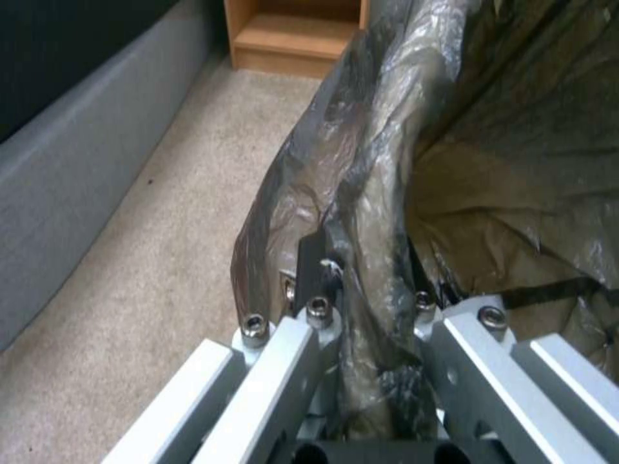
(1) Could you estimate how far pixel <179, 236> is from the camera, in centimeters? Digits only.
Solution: 55.1
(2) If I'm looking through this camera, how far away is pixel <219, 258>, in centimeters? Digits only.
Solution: 52.4
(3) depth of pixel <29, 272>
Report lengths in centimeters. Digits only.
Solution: 44.2
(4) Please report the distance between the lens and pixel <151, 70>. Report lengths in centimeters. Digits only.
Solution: 64.4
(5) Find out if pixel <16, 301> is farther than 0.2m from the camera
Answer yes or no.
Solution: Yes.
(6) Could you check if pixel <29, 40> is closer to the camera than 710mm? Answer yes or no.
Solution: Yes.
